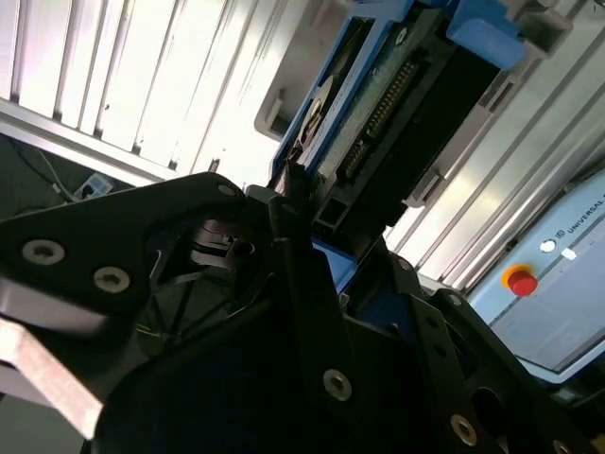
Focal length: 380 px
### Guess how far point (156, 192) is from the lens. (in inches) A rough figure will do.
4in.

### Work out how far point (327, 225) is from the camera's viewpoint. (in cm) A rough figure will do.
12cm.

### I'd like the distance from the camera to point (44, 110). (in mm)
371mm.

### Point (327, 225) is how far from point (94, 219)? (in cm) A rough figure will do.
7cm.

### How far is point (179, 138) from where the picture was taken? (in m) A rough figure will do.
0.39m.

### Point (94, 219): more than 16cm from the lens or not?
No.

